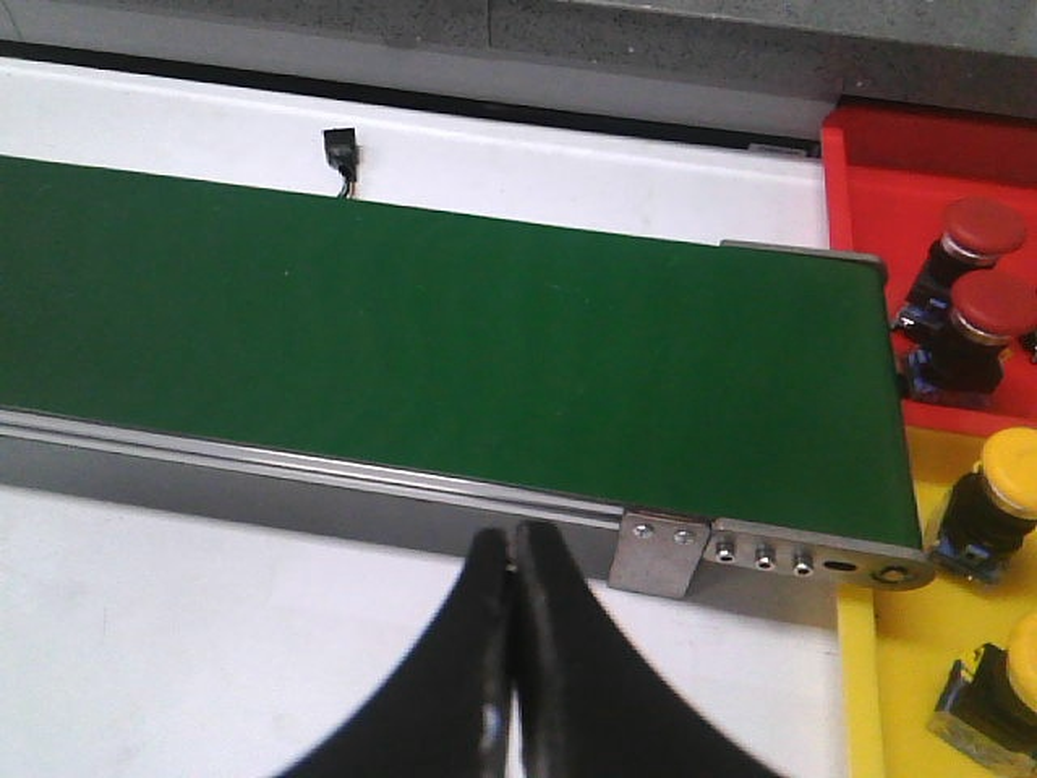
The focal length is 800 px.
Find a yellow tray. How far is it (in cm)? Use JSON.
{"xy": [901, 639], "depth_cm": 33.7}
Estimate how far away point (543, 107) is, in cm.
55.4
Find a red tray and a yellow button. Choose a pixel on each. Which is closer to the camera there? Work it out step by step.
Red tray: at (898, 162), depth ~ 51.8 cm
Yellow button: at (1010, 449), depth ~ 31.0 cm
Depths: 31.0 < 51.8
Closer: yellow button
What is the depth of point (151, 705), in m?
0.32
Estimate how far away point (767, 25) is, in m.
0.46
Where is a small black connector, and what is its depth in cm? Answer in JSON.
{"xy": [341, 141], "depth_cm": 52.2}
